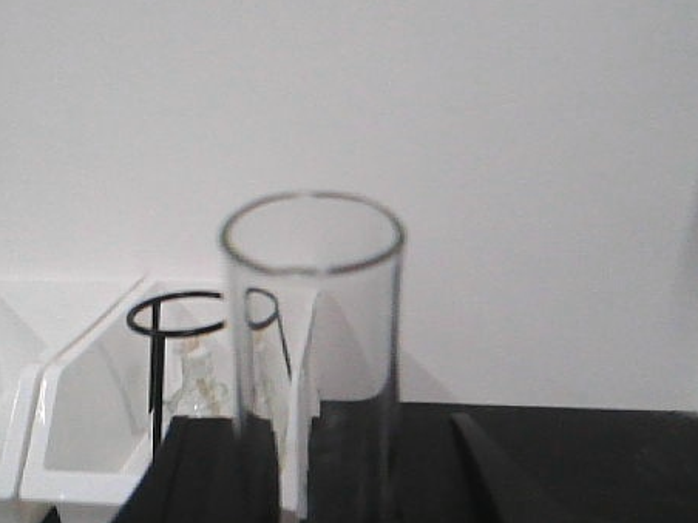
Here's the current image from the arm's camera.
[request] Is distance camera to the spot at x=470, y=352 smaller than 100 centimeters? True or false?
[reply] True.
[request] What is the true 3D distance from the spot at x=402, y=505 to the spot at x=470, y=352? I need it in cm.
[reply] 56.3 centimeters.
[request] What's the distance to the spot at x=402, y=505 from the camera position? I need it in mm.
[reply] 94 millimeters.
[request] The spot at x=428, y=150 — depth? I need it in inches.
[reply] 23.6 inches.
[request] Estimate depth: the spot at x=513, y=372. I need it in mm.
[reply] 648 millimeters.
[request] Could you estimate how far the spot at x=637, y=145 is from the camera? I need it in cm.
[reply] 58.4 centimeters.
